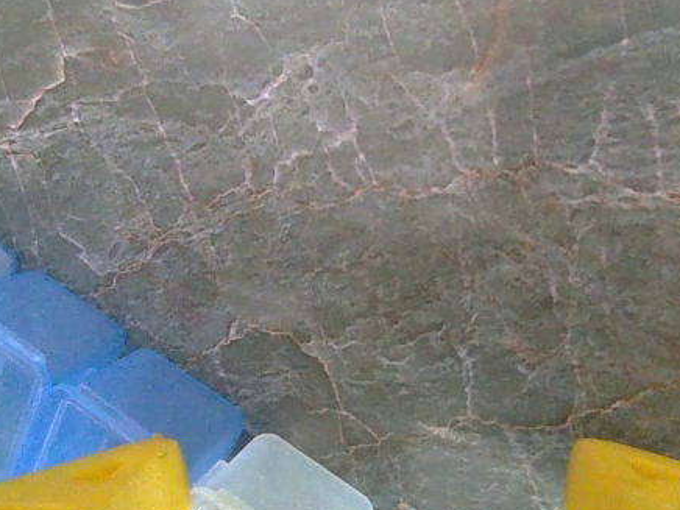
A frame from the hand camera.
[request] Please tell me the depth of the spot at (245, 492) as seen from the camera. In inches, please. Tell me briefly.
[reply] The camera sees the spot at (245, 492) at a depth of 4.0in.
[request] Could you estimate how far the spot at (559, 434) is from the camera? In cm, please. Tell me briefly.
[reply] The distance between the lens and the spot at (559, 434) is 9.6cm.
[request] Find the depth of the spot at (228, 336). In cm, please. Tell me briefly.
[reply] The distance between the lens and the spot at (228, 336) is 11.5cm.
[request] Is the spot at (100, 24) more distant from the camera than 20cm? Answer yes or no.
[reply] no
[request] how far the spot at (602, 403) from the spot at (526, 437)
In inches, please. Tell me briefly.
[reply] Straight-line distance, the spot at (602, 403) to the spot at (526, 437): 0.5in.
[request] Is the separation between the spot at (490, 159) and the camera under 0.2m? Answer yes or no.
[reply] yes
